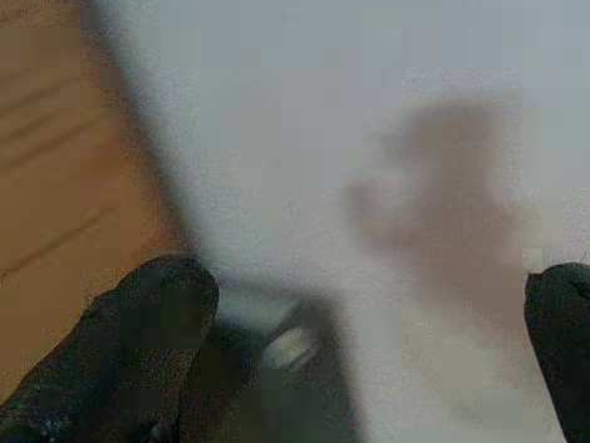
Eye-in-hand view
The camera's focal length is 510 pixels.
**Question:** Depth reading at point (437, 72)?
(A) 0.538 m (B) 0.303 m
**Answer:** (B) 0.303 m

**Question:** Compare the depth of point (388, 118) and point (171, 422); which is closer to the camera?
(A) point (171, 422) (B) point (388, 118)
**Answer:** (A) point (171, 422)

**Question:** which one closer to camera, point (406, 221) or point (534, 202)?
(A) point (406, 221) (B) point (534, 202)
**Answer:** (B) point (534, 202)

